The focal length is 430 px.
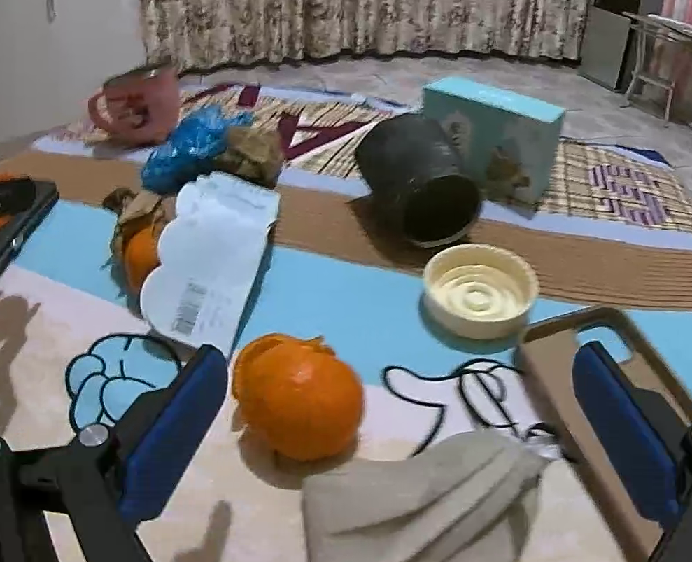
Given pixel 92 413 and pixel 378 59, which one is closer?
pixel 92 413

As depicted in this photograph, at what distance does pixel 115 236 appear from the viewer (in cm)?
23.5

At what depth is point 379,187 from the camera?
266 millimetres

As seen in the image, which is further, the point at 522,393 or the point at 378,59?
the point at 378,59

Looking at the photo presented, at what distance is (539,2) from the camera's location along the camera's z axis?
7.037 ft

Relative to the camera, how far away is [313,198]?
313 millimetres

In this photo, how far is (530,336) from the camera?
0.680 feet

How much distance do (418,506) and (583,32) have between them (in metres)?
3.231

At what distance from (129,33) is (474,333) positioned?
71.67 inches

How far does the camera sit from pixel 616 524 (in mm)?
129

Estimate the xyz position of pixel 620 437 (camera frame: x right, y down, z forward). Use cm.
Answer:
(5.7, 3.6, 7.5)

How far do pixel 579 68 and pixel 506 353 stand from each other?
3.045 m

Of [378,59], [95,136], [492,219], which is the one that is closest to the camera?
[492,219]

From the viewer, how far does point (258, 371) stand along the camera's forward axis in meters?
0.157

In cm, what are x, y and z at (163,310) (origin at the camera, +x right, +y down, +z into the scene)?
(-9.1, 1.7, 20.2)

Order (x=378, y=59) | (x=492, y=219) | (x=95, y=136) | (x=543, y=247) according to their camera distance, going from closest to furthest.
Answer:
(x=543, y=247)
(x=492, y=219)
(x=95, y=136)
(x=378, y=59)

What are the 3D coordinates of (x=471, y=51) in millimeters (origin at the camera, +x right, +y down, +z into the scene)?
(796, -1483, 2435)

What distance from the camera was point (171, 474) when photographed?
0.266ft

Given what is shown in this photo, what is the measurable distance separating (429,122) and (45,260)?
0.291 metres

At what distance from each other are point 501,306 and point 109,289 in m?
0.231

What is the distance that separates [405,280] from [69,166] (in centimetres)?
35.0

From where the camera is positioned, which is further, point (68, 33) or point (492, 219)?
point (68, 33)

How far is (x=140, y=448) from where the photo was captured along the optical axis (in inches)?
2.86
